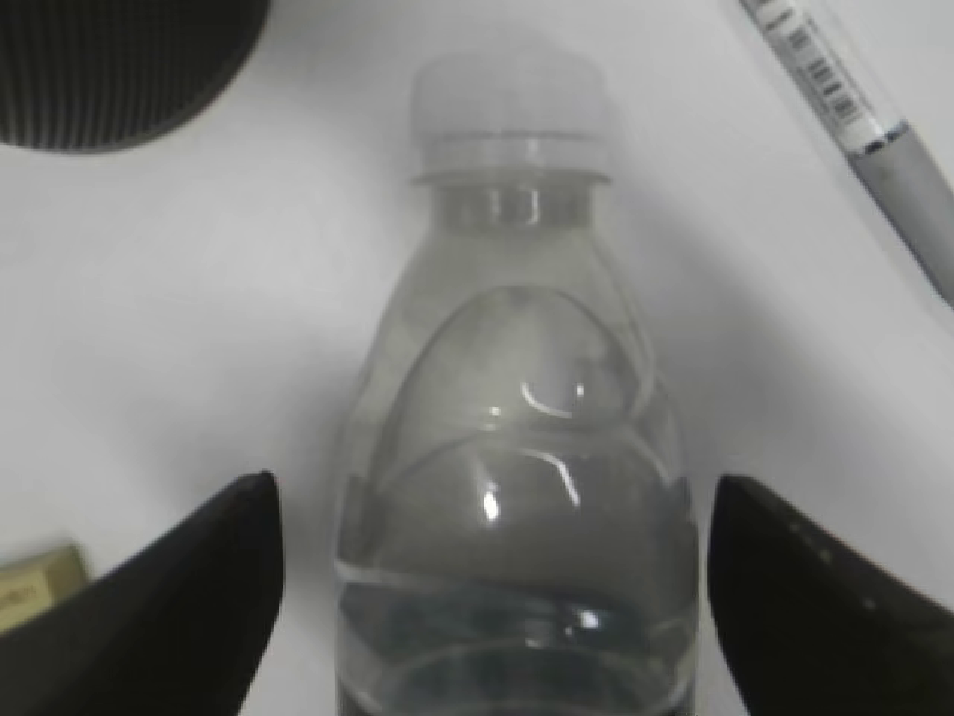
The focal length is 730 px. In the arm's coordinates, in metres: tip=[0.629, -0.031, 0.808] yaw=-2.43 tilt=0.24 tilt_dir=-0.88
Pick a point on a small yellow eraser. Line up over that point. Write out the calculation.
Small yellow eraser: at (35, 585)
Where the gripper would land: (491, 524)
Offset right in the picture ~ -0.086 m
Offset up in the picture ~ -0.021 m
Picture right, in the arm's axes = (cos(yaw), sin(yaw)) = (cos(-2.43), sin(-2.43)) = (-0.757, -0.653)
Picture up, in the arm's axes = (-sin(yaw), cos(yaw)) = (0.653, -0.757)
Move = offset right * picture right + offset up * picture up = -0.086 * (-0.757, -0.653) + (-0.021) * (0.653, -0.757) = (0.051, 0.072) m
Target = tip + move = (0.629, -0.031) + (0.051, 0.072) = (0.680, 0.041) m
Length of the move = sqrt(0.051**2 + 0.072**2) = 0.088 m
Already lined up (within 0.02 m)? 0.088 >= 0.02, so no
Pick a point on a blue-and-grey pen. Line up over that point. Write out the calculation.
Blue-and-grey pen: at (889, 157)
Where the gripper would land: (491, 524)
Offset right in the picture ~ 0.076 m
Offset up in the picture ~ 0.062 m
Picture right, in the arm's axes = (cos(yaw), sin(yaw)) = (cos(-2.43), sin(-2.43)) = (-0.757, -0.653)
Picture up, in the arm's axes = (-sin(yaw), cos(yaw)) = (0.653, -0.757)
Move = offset right * picture right + offset up * picture up = 0.076 * (-0.757, -0.653) + 0.062 * (0.653, -0.757) = (-0.017, -0.097) m
Target = tip + move = (0.629, -0.031) + (-0.017, -0.097) = (0.612, -0.128) m
Length of the move = sqrt((-0.017)**2 + (-0.097)**2) = 0.098 m
Already lined up (within 0.02 m)? 0.098 >= 0.02, so no
